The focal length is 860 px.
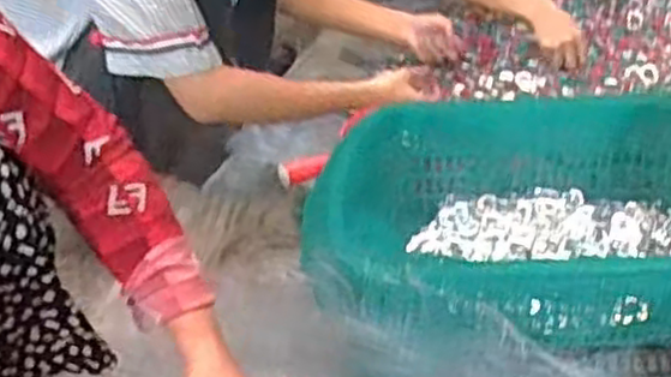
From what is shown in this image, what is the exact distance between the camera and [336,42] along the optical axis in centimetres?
167.0

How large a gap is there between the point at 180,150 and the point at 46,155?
0.66m

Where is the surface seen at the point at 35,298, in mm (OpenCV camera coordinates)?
(-249, 97, 794)

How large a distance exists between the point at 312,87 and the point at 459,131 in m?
0.28

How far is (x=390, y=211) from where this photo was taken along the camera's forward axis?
3.681ft

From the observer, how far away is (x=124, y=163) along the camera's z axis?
811mm

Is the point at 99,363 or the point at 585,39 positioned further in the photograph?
the point at 585,39

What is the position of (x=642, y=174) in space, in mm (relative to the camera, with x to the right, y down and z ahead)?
(417, -22, 1126)

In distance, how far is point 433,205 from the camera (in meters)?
1.17

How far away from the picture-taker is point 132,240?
80.2 centimetres

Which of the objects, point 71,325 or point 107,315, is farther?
point 107,315

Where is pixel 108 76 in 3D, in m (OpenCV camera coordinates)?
(-0.314, -0.156, 1.353)

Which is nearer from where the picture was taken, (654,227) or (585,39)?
(654,227)

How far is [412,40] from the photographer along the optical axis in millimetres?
1580

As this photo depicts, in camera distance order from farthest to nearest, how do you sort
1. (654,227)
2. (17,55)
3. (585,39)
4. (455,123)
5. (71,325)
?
(585,39) → (455,123) → (654,227) → (71,325) → (17,55)

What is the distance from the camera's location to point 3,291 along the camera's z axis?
30.09 inches

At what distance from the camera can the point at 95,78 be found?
1375mm

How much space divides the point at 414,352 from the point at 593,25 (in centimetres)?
90.9

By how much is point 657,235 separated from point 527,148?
22.5 cm

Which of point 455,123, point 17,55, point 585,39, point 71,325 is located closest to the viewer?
point 17,55

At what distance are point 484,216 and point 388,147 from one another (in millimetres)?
154

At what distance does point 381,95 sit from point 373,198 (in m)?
0.27

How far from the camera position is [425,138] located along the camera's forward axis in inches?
46.03
